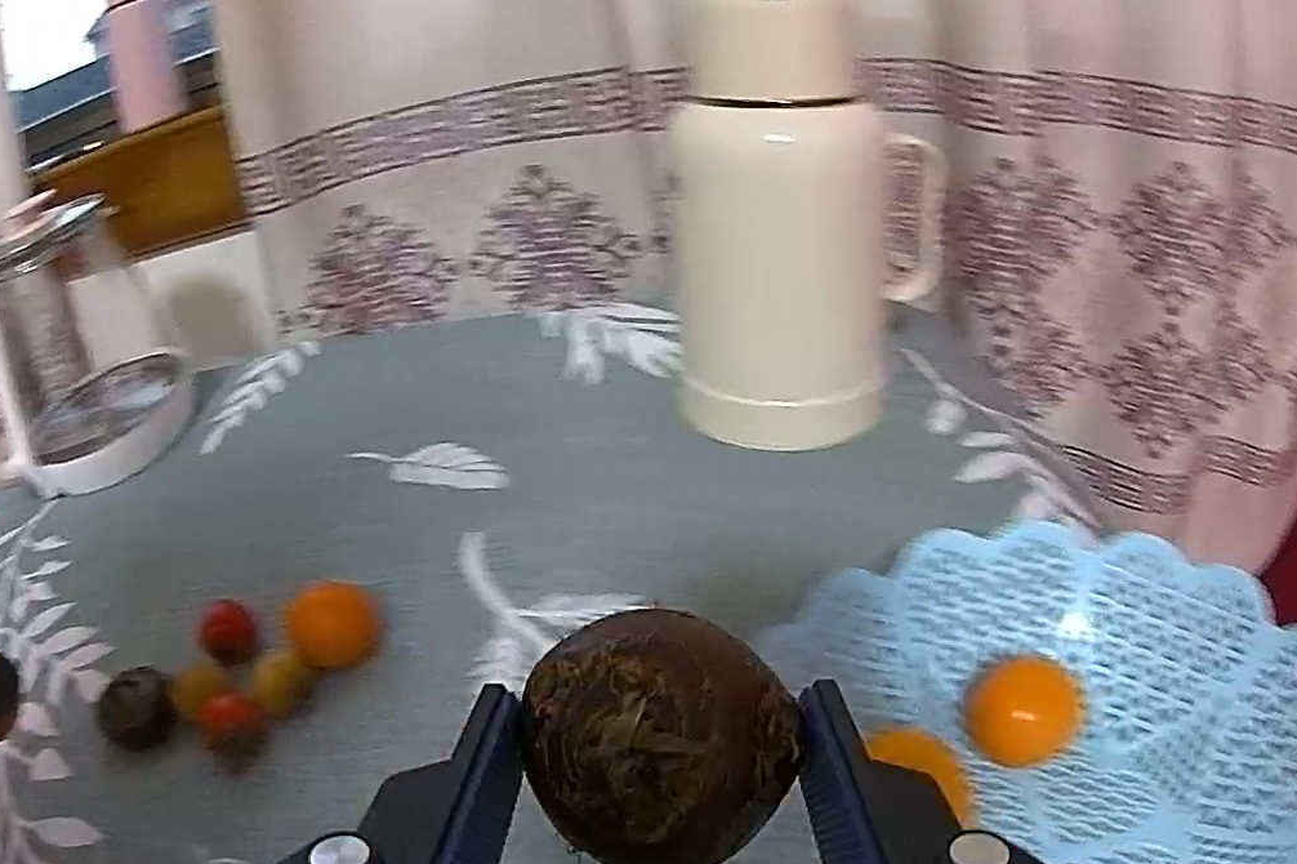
[request] Given a maximum jaw aperture of 2 in, is the dark brown round fruit located at (663,752) too wide to be grasped between the jaws?
[A] No
[B] Yes
[reply] [A]
[request] Keeping the light blue lattice basket located at (1229,752) where it is, which way must the orange located at (1021,706) be moved to reach it, right or left?
[A] right
[B] left
[reply] [A]
[request] Keeping the dark brown round fruit located at (663,752) where it is, which way must the orange located at (1021,706) be moved to reach it, right or left?
[A] right
[B] left
[reply] [B]
[request] Using the red fruit located at (226,636) as the anchor, say whether the light blue lattice basket located at (1229,752) is right or left of it in the image.
[A] right
[B] left
[reply] [A]
[request] Okay, so there's the dark brown round fruit located at (663,752). Is the light blue lattice basket located at (1229,752) closer to the camera than that, or farther?
[A] closer
[B] farther
[reply] [B]
